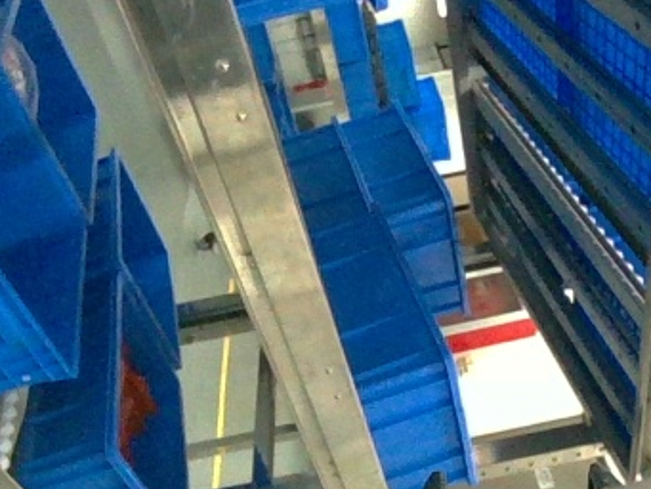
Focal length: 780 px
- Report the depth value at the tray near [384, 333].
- 1.24 meters.
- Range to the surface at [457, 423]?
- 1.22 meters.
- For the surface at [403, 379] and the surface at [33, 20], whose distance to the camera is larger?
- The surface at [33, 20].
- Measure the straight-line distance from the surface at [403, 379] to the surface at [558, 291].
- 0.66 meters.
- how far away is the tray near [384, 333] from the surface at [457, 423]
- 0.19 meters.
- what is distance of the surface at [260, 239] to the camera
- 0.94 meters.
